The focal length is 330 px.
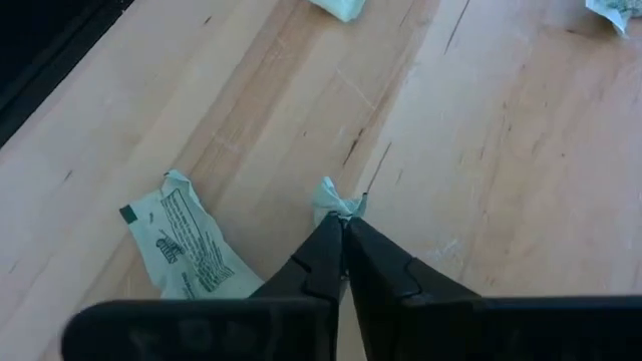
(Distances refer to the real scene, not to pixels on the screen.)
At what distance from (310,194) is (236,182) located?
29 millimetres

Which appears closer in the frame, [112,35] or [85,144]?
[85,144]

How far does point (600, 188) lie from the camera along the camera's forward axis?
11.8 cm

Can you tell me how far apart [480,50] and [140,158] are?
0.493 ft

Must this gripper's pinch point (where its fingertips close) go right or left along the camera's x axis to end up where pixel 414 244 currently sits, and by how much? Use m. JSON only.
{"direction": "right", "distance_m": 0.023}

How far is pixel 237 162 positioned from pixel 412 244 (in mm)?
71

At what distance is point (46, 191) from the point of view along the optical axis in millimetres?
125

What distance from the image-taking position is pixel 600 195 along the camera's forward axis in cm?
11.7

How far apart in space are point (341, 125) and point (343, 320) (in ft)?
0.23

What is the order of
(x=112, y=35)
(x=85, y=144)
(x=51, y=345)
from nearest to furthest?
(x=51, y=345) < (x=85, y=144) < (x=112, y=35)

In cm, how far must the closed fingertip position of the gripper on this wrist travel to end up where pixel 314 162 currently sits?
3.2

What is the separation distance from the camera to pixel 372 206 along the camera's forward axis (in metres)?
0.12

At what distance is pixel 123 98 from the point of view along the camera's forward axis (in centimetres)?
14.0

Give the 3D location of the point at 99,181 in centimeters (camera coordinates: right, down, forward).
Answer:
(-8.5, 0.1, 12.6)

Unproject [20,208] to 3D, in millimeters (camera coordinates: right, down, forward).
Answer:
(-113, 11, 123)

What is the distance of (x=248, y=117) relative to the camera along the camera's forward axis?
0.439ft

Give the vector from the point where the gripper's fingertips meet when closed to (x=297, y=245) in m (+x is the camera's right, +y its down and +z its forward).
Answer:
(-0.018, 0.005, 0.005)

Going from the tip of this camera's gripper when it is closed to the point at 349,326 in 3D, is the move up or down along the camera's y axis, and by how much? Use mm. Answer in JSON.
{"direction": "down", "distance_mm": 29}

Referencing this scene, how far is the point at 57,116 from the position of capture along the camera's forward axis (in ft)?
0.45

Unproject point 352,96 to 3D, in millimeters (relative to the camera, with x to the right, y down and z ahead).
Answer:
(14, -34, 136)

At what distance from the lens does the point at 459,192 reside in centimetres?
11.9

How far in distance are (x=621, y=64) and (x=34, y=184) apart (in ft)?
0.80

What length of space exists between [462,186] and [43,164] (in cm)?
16.4

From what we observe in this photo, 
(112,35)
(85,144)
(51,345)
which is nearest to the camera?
(51,345)

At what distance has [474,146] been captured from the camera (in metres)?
0.13

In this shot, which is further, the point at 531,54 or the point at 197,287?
the point at 531,54

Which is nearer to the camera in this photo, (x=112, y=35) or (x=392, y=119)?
(x=392, y=119)
